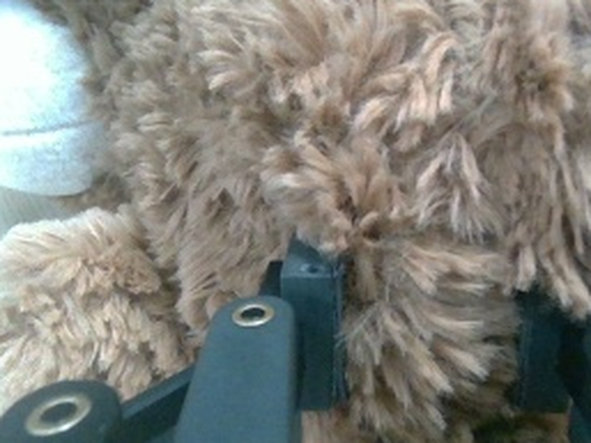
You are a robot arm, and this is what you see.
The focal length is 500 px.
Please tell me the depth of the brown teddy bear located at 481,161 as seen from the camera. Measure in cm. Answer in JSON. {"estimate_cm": 7.1}
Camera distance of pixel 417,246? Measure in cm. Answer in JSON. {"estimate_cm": 7.5}
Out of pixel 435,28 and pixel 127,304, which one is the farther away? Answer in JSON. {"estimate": "pixel 127,304"}
